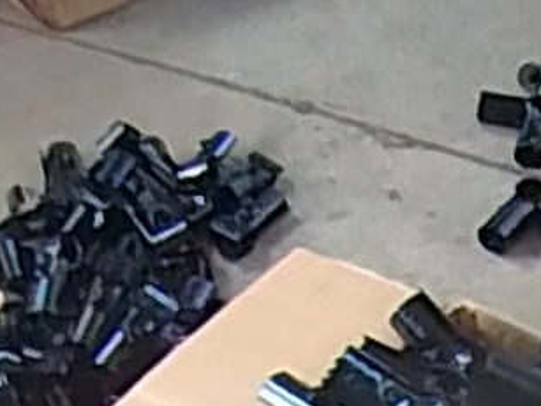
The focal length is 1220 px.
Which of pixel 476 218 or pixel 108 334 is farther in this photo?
pixel 476 218

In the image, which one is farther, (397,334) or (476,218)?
(476,218)

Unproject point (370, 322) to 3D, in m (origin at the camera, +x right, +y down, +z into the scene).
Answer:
(0.068, 0.081, 0.829)

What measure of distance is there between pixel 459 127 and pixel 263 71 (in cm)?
22.5

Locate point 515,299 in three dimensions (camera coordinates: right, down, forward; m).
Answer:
(0.215, 0.085, 1.064)

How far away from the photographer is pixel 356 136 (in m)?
1.24

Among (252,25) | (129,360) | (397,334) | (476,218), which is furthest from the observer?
(252,25)

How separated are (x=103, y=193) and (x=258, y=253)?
152 mm

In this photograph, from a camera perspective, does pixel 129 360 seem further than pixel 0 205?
No

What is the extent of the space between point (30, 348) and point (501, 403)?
16.60 inches

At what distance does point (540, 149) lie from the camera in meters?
1.18

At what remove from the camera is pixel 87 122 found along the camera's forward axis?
124.9 centimetres

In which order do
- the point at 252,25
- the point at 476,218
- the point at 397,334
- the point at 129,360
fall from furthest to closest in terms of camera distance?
the point at 252,25 > the point at 476,218 > the point at 129,360 > the point at 397,334

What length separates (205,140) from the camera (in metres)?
1.21

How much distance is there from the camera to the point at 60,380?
99.6 centimetres

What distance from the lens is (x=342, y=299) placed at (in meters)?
0.87

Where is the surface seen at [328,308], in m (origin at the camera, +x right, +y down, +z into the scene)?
(0.041, 0.073, 0.858)

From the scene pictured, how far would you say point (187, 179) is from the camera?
1140mm

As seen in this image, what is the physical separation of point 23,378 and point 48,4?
528 millimetres

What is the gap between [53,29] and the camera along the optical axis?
4.659 feet

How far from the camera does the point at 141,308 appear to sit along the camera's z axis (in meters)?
0.99

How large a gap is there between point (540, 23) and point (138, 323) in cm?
64.8

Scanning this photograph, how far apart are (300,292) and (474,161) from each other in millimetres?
369
